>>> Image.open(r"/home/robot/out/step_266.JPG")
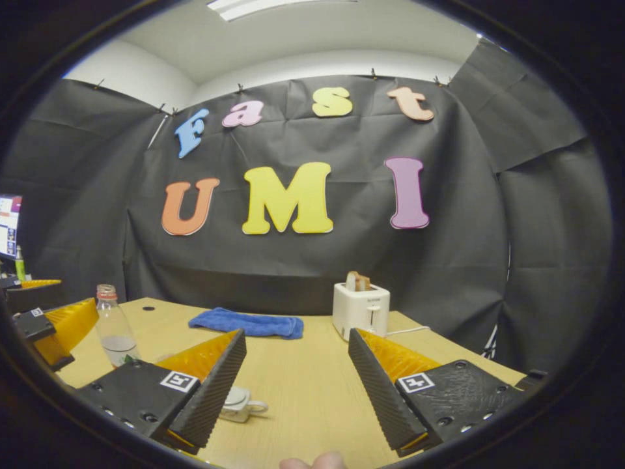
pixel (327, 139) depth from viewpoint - 80.9 cm
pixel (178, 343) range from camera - 38.6 cm
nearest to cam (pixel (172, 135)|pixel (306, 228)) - pixel (306, 228)
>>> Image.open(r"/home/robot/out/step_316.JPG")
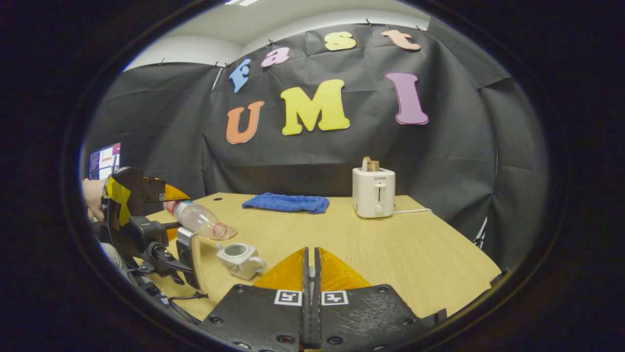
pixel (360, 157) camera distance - 65.2 cm
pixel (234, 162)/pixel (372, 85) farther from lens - pixel (234, 162)
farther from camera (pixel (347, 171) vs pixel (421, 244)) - pixel (347, 171)
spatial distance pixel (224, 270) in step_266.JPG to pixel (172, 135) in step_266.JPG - 107.0 cm
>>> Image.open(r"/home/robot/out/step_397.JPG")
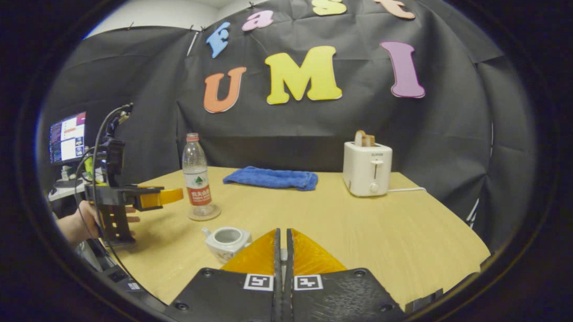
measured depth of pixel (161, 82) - 81.2 cm
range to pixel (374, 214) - 34.0 cm
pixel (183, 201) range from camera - 43.5 cm
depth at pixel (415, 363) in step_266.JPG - 8.1 cm
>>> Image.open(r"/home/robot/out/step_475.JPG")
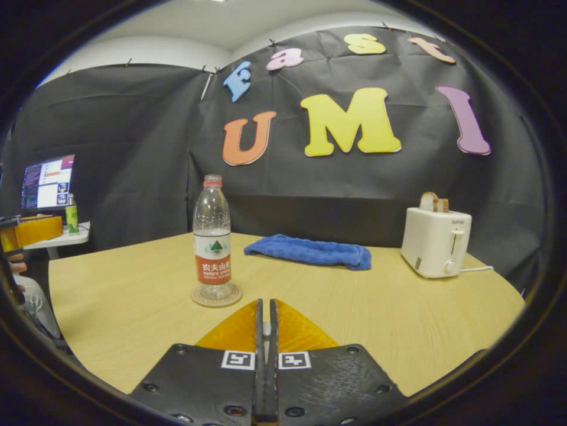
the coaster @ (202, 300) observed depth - 25.7 cm
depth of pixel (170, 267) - 38.7 cm
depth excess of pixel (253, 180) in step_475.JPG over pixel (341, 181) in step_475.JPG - 18.4 cm
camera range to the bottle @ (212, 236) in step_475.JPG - 25.8 cm
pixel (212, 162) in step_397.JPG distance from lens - 93.4 cm
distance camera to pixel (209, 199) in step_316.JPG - 77.5 cm
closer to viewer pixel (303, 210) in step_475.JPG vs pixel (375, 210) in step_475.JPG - pixel (375, 210) in step_475.JPG
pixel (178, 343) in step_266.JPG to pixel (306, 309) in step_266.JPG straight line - 47.1 cm
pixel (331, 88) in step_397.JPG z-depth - 61.9 cm
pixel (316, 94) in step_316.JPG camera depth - 68.3 cm
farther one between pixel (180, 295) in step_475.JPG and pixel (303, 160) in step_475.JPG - pixel (303, 160) in step_475.JPG
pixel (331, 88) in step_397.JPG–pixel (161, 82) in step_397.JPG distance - 115.6 cm
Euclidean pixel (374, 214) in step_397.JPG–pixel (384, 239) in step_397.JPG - 10.5 cm
